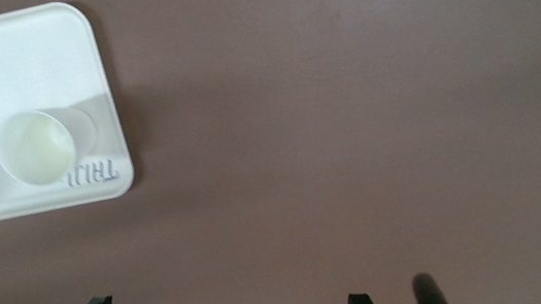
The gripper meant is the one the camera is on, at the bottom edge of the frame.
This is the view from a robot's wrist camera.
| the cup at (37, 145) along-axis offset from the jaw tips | 27.4 cm |
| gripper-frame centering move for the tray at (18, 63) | Left 24.9 cm, then up 13.0 cm |
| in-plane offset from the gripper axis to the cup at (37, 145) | Left 22.4 cm, then up 4.0 cm |
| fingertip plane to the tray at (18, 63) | 29.1 cm |
